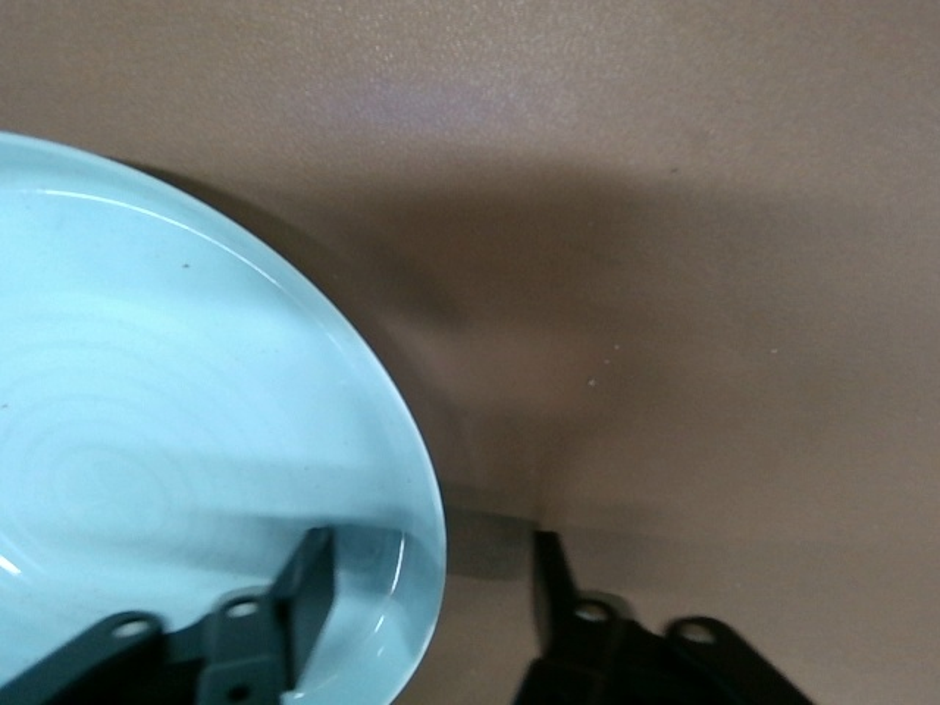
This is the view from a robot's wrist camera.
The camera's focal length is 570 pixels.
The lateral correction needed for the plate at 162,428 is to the left.
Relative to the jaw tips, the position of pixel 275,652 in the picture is lower.
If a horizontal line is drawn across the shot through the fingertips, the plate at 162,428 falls above it.
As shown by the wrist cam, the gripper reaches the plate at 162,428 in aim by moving up.
